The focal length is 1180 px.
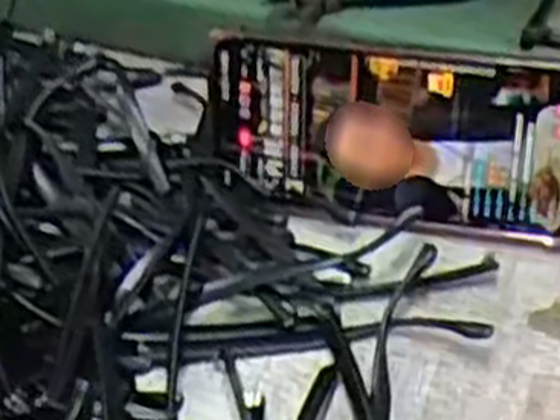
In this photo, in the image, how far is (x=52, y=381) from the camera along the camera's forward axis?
1.401 ft

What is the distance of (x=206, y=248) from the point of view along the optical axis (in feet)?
1.59

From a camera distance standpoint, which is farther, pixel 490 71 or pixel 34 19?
pixel 34 19

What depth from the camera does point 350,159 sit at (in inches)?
20.11

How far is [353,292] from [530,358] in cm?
7.9

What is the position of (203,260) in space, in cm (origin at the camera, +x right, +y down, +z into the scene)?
(-3.1, 2.1, 48.5)

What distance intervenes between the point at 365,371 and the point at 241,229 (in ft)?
0.29

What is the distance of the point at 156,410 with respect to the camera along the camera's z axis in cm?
44.5

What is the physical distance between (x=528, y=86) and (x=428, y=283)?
0.09m

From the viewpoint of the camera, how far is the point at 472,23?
1.936 ft

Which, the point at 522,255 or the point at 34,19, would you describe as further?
the point at 34,19

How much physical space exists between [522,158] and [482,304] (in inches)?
2.55

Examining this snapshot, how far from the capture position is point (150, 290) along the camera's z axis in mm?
487

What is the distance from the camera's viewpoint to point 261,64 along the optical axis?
50.9 cm

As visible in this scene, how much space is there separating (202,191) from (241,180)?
0.062 feet

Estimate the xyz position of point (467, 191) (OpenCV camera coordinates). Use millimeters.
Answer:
(80, -8, 503)

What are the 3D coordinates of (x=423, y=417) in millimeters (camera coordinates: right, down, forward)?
(53, 78, 434)

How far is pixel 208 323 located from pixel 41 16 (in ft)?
0.79

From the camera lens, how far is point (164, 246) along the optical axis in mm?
499

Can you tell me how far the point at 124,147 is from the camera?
1.873ft
